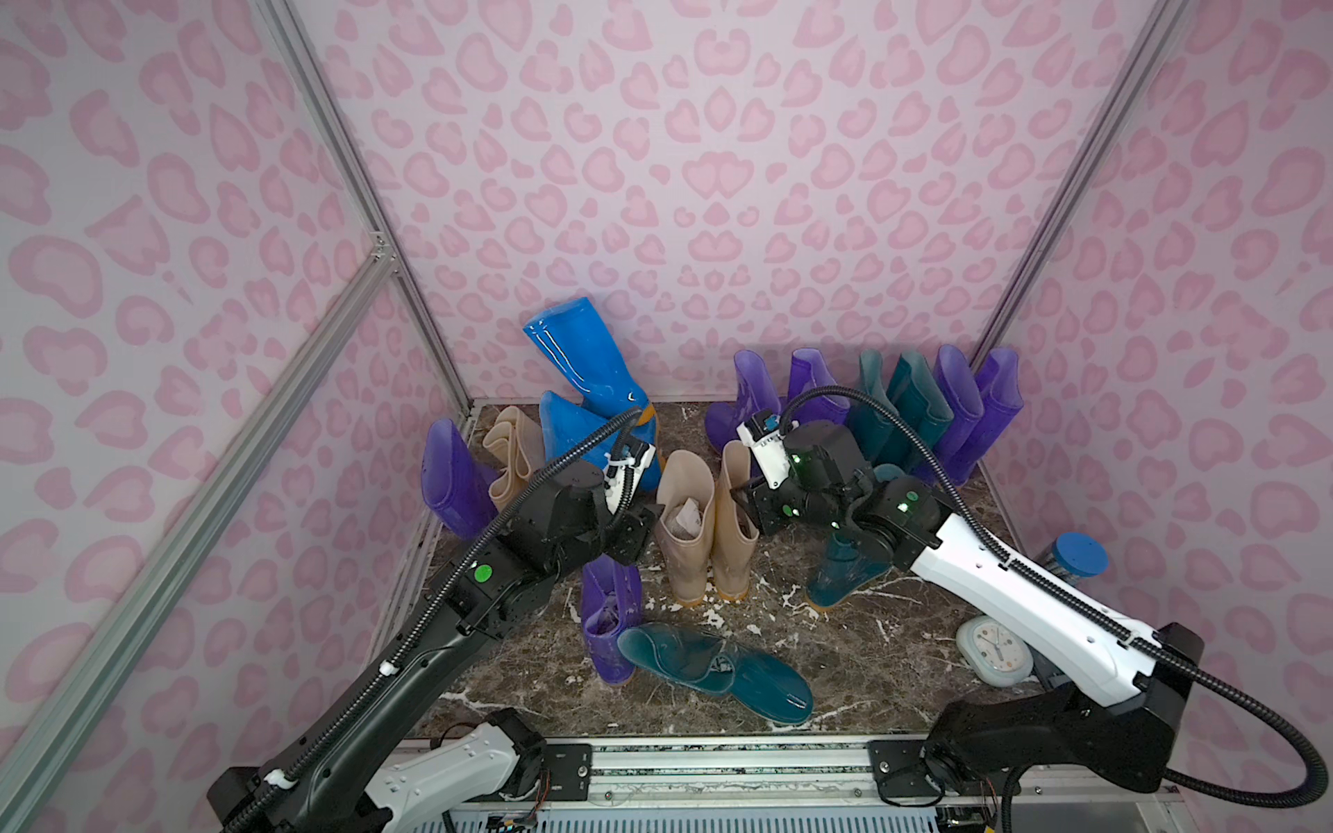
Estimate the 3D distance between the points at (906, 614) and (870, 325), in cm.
59.2
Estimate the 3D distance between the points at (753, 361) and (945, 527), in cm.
52.3
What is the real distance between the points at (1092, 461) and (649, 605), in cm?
79.5
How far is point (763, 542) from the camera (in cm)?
99.0
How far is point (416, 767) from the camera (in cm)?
53.0
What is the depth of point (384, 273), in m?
0.91
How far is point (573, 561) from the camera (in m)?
0.52
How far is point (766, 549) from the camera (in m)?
0.98
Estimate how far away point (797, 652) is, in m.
0.86
